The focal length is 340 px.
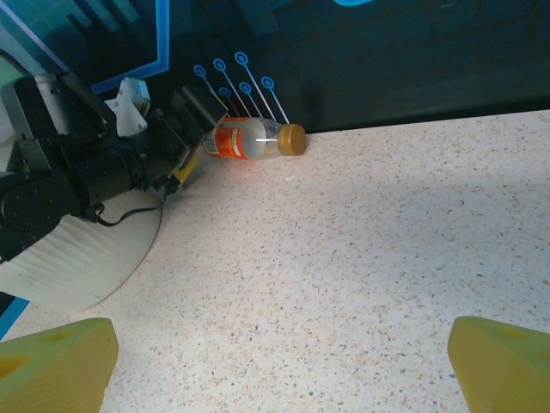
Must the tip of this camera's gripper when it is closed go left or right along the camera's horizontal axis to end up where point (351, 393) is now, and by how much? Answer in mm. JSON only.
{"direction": "right", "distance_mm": 54}

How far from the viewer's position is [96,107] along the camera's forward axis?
1.027 ft

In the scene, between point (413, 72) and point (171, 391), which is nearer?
point (171, 391)

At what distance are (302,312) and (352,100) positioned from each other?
0.832 ft

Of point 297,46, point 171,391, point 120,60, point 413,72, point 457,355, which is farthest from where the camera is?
point 120,60

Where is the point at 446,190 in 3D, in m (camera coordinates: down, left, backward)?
(-0.018, -0.160, -0.314)

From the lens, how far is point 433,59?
329mm

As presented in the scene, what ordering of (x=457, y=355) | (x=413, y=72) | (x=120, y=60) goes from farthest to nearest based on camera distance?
(x=120, y=60) → (x=413, y=72) → (x=457, y=355)

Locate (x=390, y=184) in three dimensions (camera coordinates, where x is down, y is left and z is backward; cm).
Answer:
(-2.6, -11.8, -34.8)

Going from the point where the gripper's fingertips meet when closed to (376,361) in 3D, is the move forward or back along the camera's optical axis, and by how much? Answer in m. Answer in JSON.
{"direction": "forward", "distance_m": 0.159}

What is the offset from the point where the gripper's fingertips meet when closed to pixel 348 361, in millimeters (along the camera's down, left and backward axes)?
(84, -55, -168)

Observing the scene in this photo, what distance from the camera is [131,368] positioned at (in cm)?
35.5

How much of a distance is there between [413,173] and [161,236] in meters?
0.339

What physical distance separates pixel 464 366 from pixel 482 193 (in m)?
0.254

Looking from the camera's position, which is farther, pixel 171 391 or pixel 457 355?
pixel 171 391

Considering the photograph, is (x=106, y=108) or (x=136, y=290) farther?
(x=136, y=290)

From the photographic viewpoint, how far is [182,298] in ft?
1.260

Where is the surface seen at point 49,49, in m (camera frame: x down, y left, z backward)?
(-0.255, 0.360, -0.528)

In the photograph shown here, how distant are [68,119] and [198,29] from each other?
0.193 meters

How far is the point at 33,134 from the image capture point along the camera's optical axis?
27.6cm

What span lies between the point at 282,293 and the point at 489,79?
0.951 feet

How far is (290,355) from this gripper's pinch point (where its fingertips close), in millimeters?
213

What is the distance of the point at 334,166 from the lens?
402 millimetres

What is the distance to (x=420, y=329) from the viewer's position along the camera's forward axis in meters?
0.252

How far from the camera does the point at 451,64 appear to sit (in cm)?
32.6

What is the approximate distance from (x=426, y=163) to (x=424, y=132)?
1.79 inches

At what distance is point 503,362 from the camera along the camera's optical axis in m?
0.073
